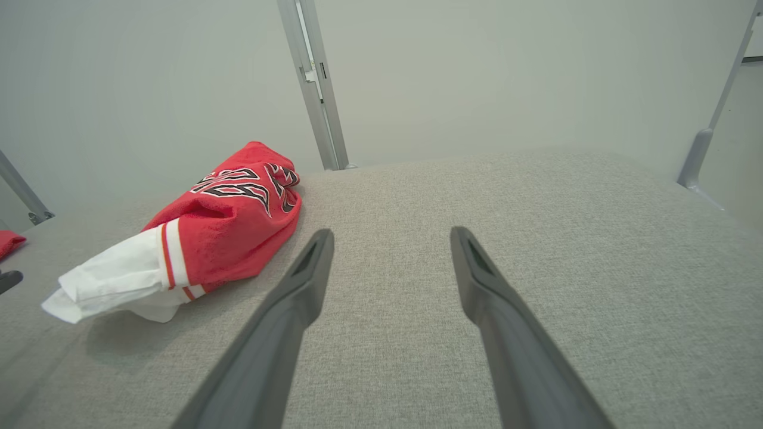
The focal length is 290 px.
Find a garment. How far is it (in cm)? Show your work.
Pixel: (208, 232)
Edges: (154, 217), (207, 292)
Apparent size = √((207 - 154)² + (292 - 217)²) = 92 px
Actual size ≈ 7.7 cm
Depth = focal length · actual size / apparent size = 290 · 7.7 / 92 = 24.3 cm
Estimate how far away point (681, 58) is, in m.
0.642
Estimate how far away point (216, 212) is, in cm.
24.4
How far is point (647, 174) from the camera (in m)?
0.368
